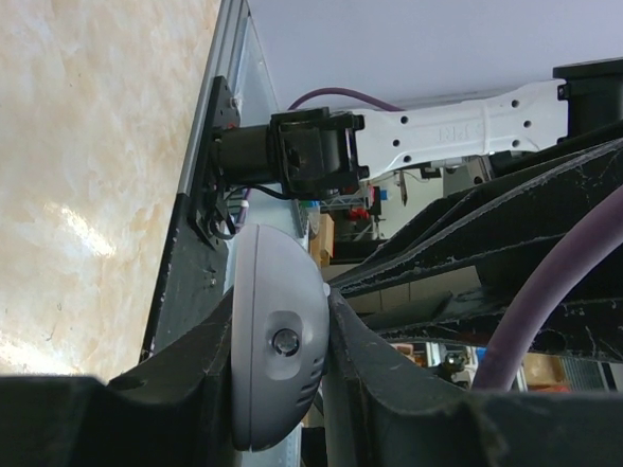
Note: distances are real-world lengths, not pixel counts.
(1) Please compute the straight-line distance between pixel (46, 19) and pixel (66, 112).
Solution: 5.0 cm
(2) How far from pixel (521, 276) is pixel (247, 101)?
Solution: 54.8 cm
(3) Can you tell how far pixel (247, 101) is from the camera?
Solution: 63.5 cm
(4) Estimate the distance between the camera and pixel (219, 375).
Solution: 7.9 cm
(5) ok so pixel (46, 19) and pixel (245, 290), which one is further away from the camera in this shot
Solution: Pixel (46, 19)
(6) Depth estimate for pixel (521, 276), please.
Solution: 15.0 cm
(7) Need depth of pixel (66, 112) from the camera.
Solution: 25.5 cm
